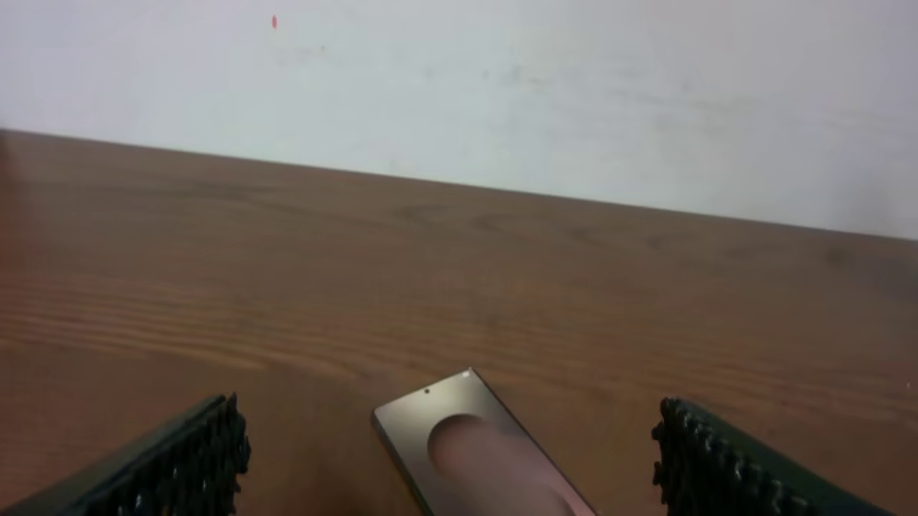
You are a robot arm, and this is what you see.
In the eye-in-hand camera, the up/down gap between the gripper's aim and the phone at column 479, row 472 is 149 mm down.
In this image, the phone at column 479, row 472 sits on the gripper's right.
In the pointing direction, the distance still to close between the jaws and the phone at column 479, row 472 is 110 mm.
